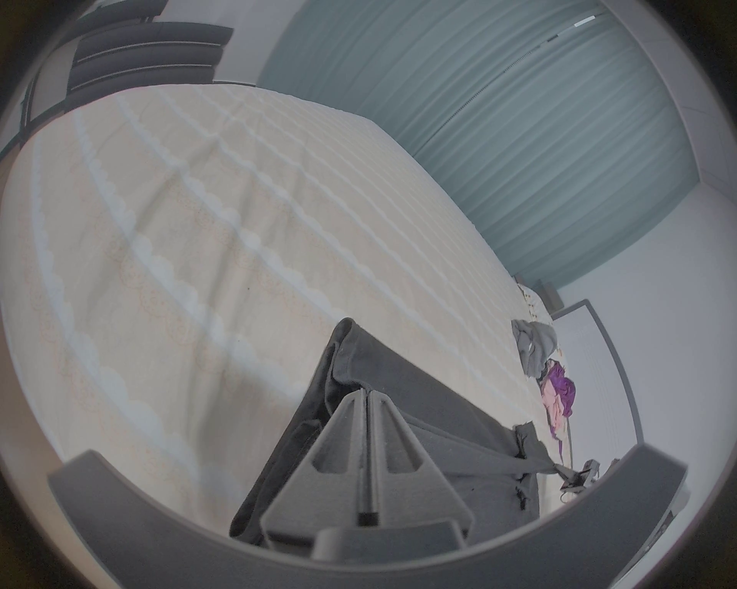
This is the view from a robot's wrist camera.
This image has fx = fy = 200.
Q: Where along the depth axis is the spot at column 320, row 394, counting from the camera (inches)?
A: 5.4 inches
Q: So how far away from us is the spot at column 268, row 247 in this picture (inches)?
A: 6.7 inches
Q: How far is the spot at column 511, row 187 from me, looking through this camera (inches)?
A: 45.1 inches
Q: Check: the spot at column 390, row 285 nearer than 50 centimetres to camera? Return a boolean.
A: true
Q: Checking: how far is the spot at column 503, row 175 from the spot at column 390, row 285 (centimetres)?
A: 152.8 centimetres
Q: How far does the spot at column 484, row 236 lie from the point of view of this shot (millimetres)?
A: 1450 millimetres
